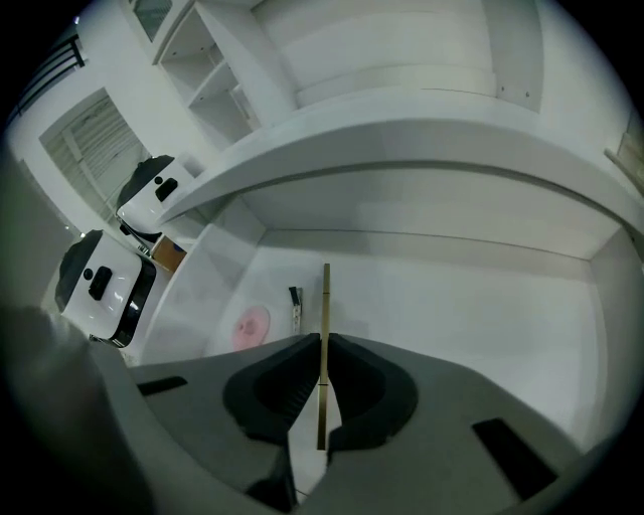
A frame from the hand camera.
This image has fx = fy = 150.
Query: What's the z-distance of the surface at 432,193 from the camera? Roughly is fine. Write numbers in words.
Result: four inches
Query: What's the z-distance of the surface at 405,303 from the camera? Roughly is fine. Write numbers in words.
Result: five inches
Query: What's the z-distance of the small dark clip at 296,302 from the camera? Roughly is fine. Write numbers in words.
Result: six inches
